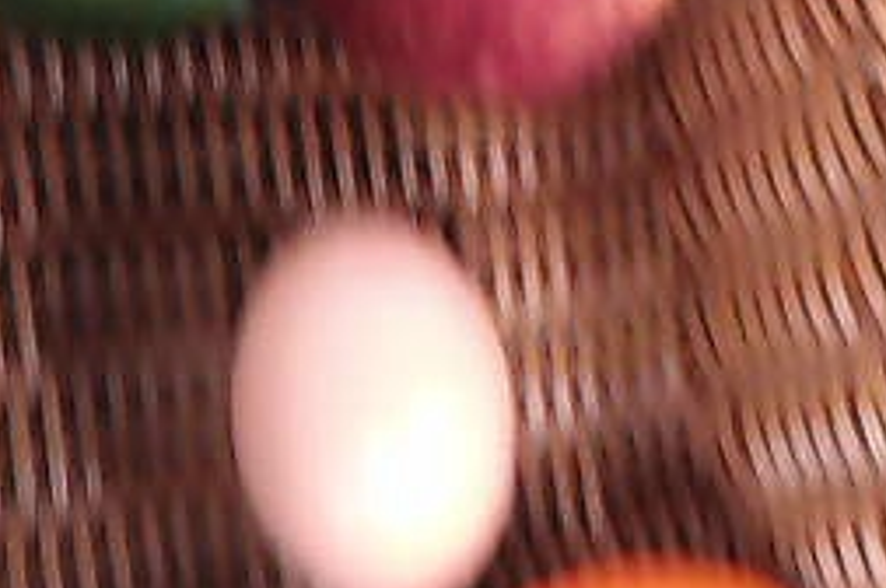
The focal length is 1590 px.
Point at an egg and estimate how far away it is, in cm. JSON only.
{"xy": [372, 397], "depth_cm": 23.3}
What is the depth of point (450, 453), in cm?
23.7
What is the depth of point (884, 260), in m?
0.249
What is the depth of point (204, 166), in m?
0.273
